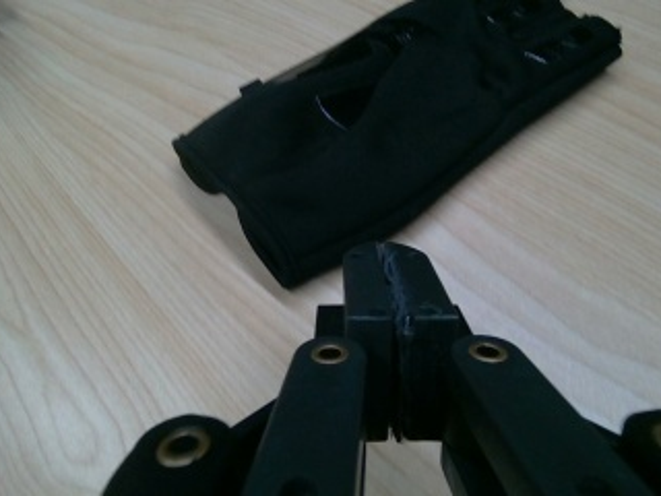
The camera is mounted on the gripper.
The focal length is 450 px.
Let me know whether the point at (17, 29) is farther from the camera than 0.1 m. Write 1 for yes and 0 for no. 1
